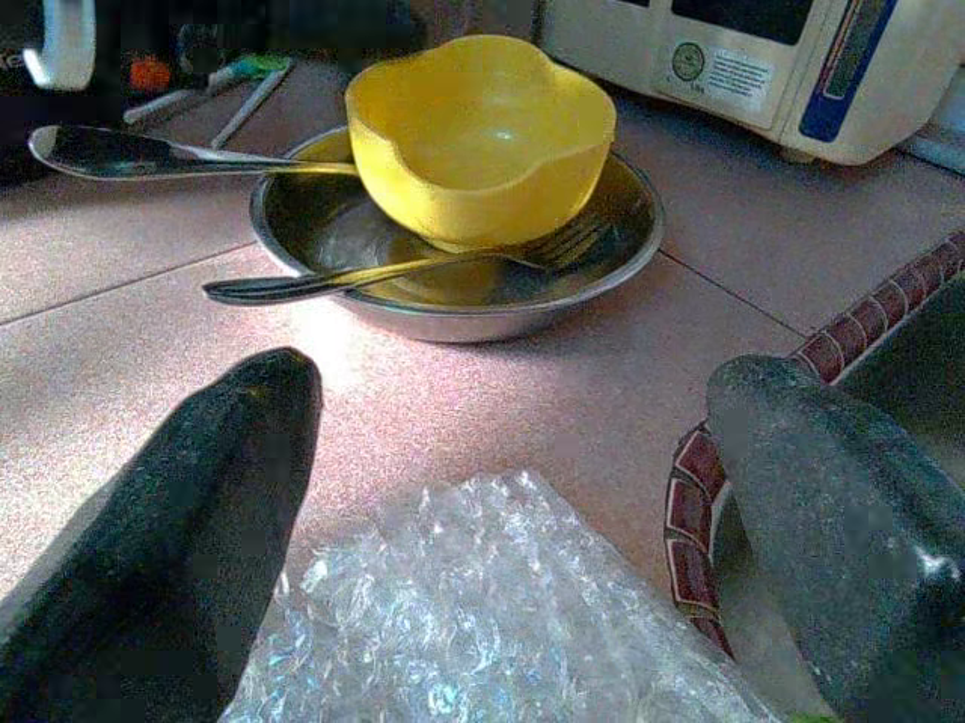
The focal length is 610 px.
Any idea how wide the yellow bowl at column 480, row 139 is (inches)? That'd be about 4.1 inches.
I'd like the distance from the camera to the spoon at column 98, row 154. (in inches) 9.1 inches from the camera.
